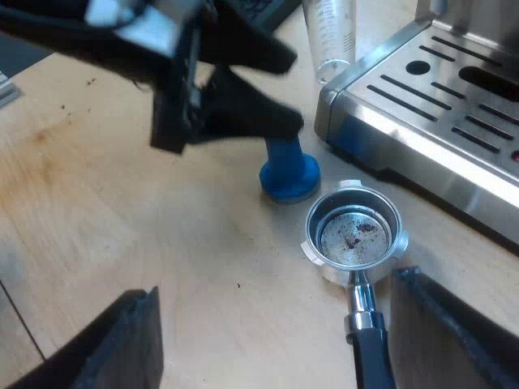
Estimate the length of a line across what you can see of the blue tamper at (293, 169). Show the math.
True span ≈ 5.0 cm
Opposite edges: (259, 172), (318, 167)
Span in the image = sqrt((318 - 259)^2 + (172 - 167)^2) = 59 px
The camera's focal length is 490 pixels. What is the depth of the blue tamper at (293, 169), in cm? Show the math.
Depth = focal length * true span / span in the image = 490 * 5.0 / 59 = 41.5 cm
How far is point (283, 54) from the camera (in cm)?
36.3
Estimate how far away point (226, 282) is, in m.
0.372
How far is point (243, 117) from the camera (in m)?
0.311
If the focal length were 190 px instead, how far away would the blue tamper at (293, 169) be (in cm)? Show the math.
Depth = focal length * true span / span in the image = 190 * 5.0 / 59 = 16.1 cm
